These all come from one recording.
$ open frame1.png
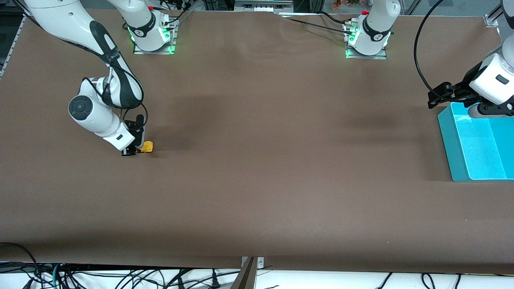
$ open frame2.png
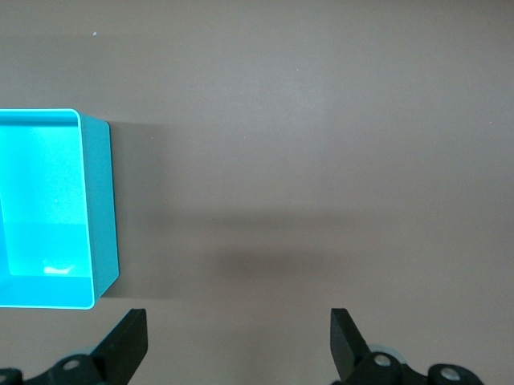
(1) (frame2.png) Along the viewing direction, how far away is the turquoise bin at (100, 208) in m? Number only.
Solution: 0.528
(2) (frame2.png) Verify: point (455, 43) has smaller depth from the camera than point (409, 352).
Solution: yep
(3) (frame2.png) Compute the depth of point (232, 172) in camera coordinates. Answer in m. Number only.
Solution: 0.561
